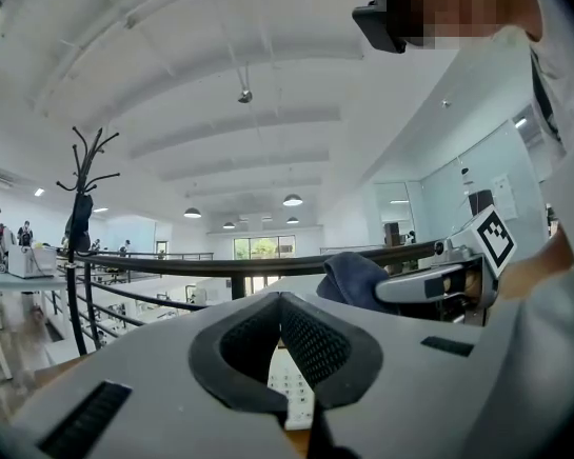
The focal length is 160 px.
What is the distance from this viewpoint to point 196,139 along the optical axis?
12.070 feet

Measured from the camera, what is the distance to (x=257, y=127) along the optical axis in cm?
374.1

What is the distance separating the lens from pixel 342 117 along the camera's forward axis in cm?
369.1

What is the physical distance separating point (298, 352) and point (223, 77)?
12.909ft

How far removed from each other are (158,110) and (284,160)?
3.960 m

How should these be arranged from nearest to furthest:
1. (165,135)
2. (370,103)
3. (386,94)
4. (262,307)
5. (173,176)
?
(262,307) → (386,94) → (370,103) → (165,135) → (173,176)

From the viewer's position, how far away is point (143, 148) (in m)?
3.432

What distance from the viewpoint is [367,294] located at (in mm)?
173

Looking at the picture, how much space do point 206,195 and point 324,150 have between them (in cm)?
495.7

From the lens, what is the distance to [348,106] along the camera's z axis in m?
3.316

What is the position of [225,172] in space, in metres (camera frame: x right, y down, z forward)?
(-2.138, -2.002, 5.123)

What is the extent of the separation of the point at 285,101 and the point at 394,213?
4330mm

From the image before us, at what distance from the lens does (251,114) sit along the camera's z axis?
3.319 metres

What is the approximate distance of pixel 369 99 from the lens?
8.111ft

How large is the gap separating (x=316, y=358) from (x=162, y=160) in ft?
20.339

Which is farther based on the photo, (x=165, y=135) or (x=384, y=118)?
(x=165, y=135)

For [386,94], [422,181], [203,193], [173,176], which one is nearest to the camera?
[386,94]

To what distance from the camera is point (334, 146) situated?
15.669 feet

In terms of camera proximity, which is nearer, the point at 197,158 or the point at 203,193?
the point at 197,158

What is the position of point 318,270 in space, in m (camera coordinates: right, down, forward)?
(0.132, 0.171, 0.655)

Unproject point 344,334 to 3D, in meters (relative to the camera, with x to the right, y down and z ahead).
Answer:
(0.025, 0.046, 0.061)

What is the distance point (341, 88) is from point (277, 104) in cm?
156.5

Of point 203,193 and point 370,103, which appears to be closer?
point 370,103
